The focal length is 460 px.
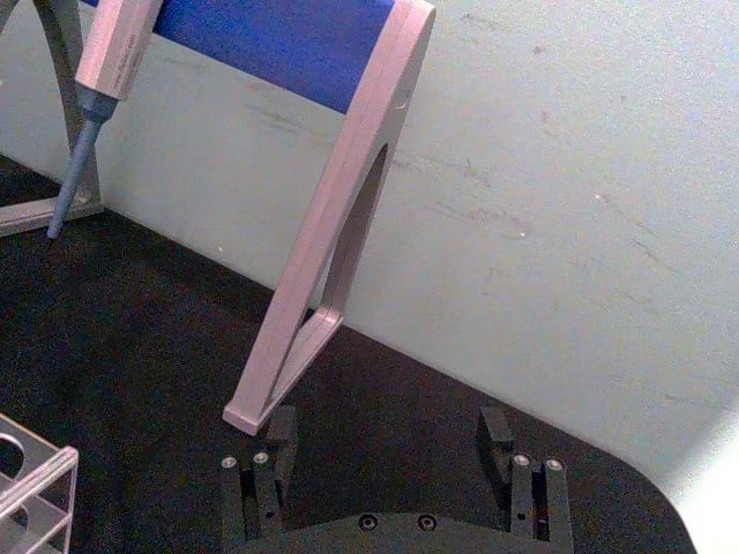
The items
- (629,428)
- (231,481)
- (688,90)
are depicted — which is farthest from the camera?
(629,428)

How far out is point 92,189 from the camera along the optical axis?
452mm

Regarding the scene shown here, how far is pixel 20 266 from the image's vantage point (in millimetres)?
357

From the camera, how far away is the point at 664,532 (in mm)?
357

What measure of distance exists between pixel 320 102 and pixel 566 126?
200 millimetres

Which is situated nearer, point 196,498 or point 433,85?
point 196,498

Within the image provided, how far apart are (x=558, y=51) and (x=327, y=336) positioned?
0.289 metres

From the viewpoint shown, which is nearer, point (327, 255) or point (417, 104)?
point (327, 255)

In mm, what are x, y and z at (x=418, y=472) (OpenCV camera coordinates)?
(36, 137, 317)

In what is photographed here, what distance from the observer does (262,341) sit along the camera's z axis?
287 millimetres

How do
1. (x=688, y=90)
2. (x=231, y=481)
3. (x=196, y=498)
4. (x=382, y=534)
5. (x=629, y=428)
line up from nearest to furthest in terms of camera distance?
(x=382, y=534)
(x=231, y=481)
(x=196, y=498)
(x=688, y=90)
(x=629, y=428)

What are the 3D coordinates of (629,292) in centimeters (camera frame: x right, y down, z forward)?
(21.9, 1.3, 37.7)

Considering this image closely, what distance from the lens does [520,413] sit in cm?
42.2

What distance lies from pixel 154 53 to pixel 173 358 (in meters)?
0.291

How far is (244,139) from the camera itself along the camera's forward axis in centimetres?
42.4

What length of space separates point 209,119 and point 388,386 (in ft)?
0.974

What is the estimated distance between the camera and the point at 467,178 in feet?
1.252

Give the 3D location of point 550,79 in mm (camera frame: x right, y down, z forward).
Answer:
(138, -150, 340)

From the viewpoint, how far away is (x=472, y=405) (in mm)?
408

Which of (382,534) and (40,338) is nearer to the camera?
(382,534)

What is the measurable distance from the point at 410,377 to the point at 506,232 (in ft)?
0.504

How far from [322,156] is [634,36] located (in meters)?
0.254

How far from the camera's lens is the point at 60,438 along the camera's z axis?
9.83 inches
